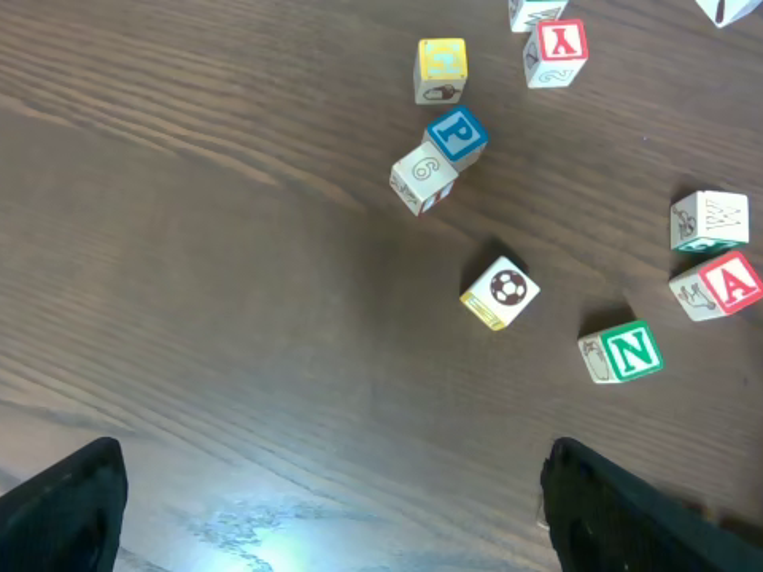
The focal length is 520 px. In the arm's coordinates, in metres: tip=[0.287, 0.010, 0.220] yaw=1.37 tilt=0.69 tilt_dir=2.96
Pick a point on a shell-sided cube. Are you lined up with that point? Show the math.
Shell-sided cube: pixel (504, 291)
Where the gripper would land, going straight down: (332, 426)
Gap right in the image ≈ 0.100 m
Gap up in the image ≈ 0.079 m
Image right, in the arm's axes = (cos(yaw), sin(yaw)) = (cos(1.37), sin(1.37)) = (0.199, 0.980)
Image up, in the arm's axes = (-sin(yaw), cos(yaw)) = (-0.980, 0.199)
Move = gap right · image right + gap up · image up = 0.100 · (0.199, 0.980) + 0.079 · (-0.980, 0.199) = (-0.058, 0.114) m
Goal = tip + move = (0.287, 0.010) + (-0.058, 0.114) = (0.229, 0.124) m
Distance to move = √((-0.058)² + 0.114²) = 0.128 m
Lined up (within 0.02 m)? 0.128 ≥ 0.02, so no
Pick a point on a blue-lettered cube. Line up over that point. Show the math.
Blue-lettered cube: pixel (458, 134)
Where the gripper would land, going straight down: (332, 426)
Gap right in the image ≈ 0.079 m
Gap up in the image ≈ 0.180 m
Image right, in the arm's axes = (cos(yaw), sin(yaw)) = (cos(1.37), sin(1.37)) = (0.199, 0.980)
Image up, in the arm's axes = (-sin(yaw), cos(yaw)) = (-0.980, 0.199)
Move = gap right · image right + gap up · image up = 0.079 · (0.199, 0.980) + 0.180 · (-0.980, 0.199) = (-0.161, 0.113) m
Goal = tip + move = (0.287, 0.010) + (-0.161, 0.113) = (0.126, 0.123) m
Distance to move = √((-0.161)² + 0.113²) = 0.197 m
Lined up already (within 0.02 m)? 0.197 ≥ 0.02, so no
